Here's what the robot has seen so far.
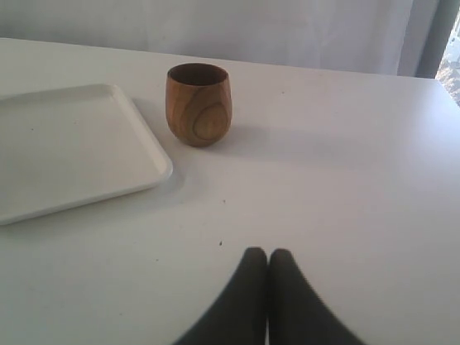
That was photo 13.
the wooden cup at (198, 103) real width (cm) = 7.8
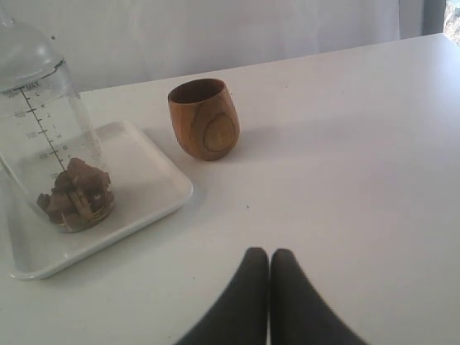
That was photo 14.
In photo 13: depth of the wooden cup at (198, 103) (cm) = 46.3
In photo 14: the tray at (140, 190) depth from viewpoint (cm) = 46.9
